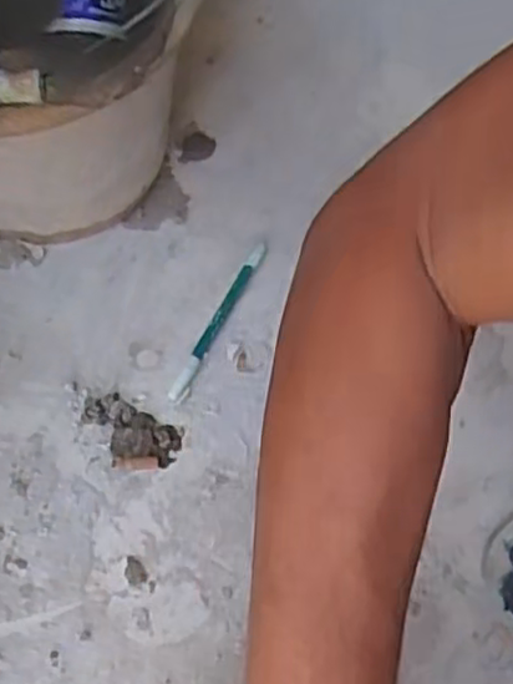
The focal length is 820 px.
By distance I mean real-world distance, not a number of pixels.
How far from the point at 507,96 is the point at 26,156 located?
13.76 inches

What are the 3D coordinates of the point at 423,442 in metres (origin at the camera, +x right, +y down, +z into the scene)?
(0.062, 0.039, 0.315)

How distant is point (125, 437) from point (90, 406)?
0.121ft

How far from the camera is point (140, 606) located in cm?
53.2

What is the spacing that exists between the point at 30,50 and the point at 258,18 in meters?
0.263

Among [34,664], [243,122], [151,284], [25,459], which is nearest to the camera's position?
[34,664]

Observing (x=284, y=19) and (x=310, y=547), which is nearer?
(x=310, y=547)

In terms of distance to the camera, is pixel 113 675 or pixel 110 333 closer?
pixel 113 675

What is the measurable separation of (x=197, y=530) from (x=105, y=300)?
0.646 ft

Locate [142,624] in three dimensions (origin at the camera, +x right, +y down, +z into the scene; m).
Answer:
(-0.075, 0.189, 0.527)

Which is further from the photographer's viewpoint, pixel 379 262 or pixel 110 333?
pixel 110 333

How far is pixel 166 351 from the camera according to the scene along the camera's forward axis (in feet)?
2.061

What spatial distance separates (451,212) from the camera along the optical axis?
0.950 ft

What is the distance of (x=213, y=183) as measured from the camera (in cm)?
70.0

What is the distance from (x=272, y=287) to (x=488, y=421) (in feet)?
0.618

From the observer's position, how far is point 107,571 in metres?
0.542

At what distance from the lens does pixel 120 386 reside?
606mm

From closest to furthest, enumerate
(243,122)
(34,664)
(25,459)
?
(34,664), (25,459), (243,122)

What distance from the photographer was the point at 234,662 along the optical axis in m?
0.520

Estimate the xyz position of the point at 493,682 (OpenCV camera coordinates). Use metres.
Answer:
(0.151, 0.218, 0.524)

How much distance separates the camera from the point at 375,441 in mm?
308

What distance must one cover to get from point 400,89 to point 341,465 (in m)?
0.537

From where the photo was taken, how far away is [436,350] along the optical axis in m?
0.312
